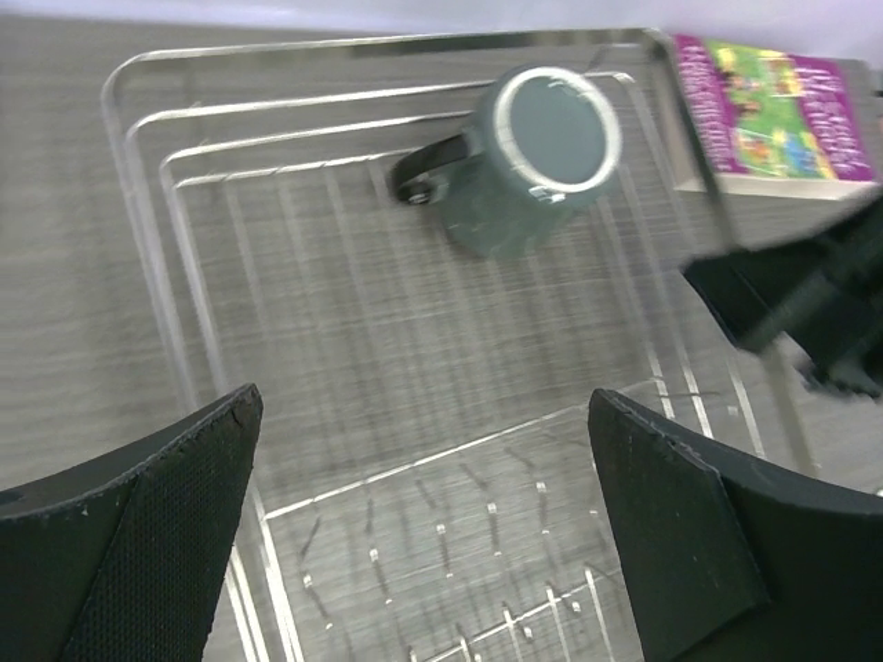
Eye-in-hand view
From where the picture was taken, the dark grey mug at <531, 159> is about 270 millimetres away.
A gripper closing on the dark grey mug at <531, 159> needs an opening of about 77 millimetres.
The overall length of the dark grey mug at <531, 159> works out to 126 millimetres.
